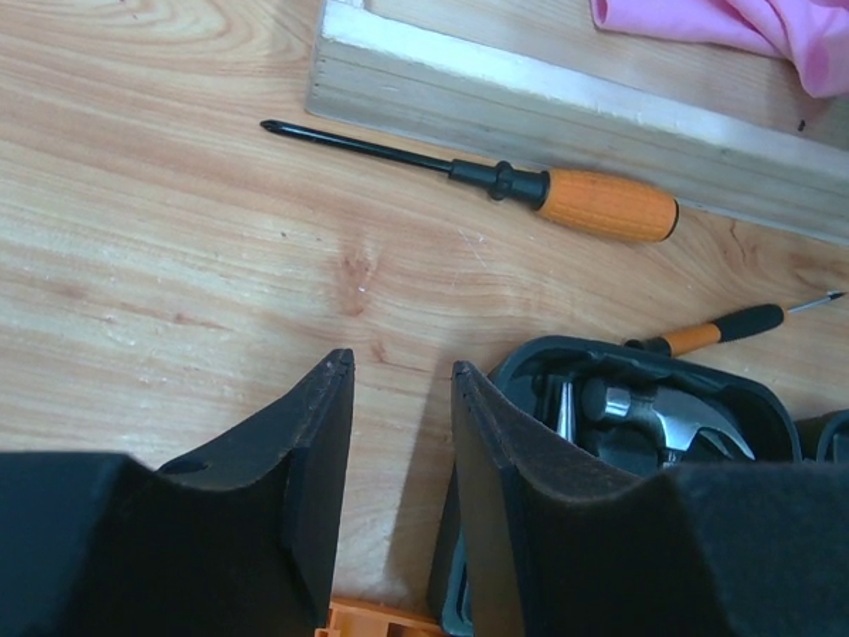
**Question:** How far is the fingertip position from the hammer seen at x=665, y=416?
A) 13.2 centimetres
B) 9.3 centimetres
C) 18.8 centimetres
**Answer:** A

